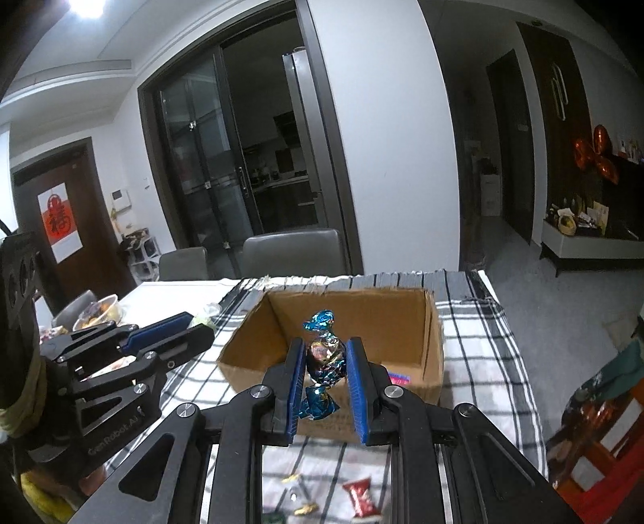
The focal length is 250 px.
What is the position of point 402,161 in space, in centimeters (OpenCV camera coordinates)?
(39.2, -59.3, 112.8)

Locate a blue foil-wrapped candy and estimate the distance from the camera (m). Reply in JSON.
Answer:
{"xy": [325, 358], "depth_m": 0.117}

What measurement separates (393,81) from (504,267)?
67.17 inches

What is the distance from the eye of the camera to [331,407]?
11.2 cm

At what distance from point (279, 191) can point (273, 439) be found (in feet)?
12.039

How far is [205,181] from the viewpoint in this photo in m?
1.602

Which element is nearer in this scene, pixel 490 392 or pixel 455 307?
pixel 490 392

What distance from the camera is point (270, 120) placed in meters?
3.050

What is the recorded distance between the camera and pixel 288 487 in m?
0.223

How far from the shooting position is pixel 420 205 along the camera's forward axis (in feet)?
4.002

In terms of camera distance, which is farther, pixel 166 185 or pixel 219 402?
pixel 166 185

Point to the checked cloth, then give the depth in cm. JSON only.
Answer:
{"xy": [478, 346], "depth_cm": 35.8}

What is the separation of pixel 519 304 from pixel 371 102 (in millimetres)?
1563

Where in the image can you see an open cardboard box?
(433, 350)

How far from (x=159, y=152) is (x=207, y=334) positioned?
7.168 ft

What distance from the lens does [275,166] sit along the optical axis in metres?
3.638

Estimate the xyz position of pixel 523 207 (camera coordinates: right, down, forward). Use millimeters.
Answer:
(2178, -774, 2008)

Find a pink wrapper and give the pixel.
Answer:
[398, 379]

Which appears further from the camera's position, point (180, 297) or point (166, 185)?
point (166, 185)

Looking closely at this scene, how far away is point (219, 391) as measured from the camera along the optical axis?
384 mm

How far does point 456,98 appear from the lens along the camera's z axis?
2.340 m
